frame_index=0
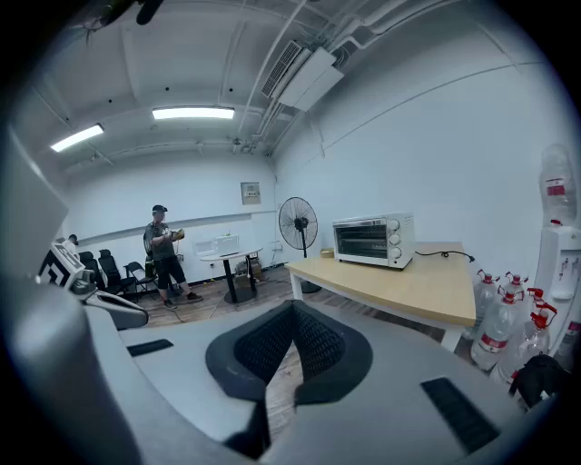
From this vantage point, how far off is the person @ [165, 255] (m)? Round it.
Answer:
1.7
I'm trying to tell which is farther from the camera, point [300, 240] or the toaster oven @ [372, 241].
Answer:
point [300, 240]
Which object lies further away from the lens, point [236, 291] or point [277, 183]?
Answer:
point [277, 183]
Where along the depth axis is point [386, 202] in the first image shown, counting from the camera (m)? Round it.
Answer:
1.3
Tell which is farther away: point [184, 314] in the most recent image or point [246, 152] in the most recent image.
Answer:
point [246, 152] in the most recent image
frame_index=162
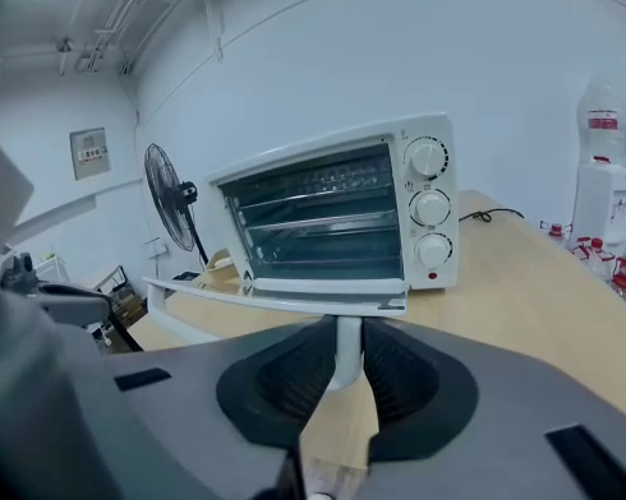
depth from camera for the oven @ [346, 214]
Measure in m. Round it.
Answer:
0.3
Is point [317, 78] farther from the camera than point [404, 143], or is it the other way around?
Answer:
point [317, 78]
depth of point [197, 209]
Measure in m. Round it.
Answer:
1.9
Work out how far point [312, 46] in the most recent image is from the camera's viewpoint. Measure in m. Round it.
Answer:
0.8
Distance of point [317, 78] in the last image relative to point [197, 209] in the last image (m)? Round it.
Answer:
1.7
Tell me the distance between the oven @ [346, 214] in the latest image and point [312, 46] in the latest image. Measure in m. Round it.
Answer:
1.3
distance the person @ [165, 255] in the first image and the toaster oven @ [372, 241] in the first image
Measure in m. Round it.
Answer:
2.6
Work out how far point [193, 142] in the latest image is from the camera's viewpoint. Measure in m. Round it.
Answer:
1.5
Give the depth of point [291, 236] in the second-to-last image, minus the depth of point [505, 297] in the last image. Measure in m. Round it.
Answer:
2.0
